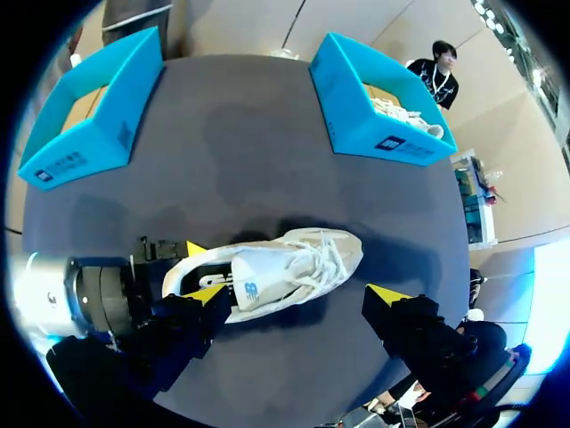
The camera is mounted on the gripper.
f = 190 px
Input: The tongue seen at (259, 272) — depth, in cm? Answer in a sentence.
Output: It's about 19.9 cm away.
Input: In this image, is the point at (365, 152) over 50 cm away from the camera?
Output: nope
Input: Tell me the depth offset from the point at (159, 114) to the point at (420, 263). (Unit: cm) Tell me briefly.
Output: By about 15.3 cm.
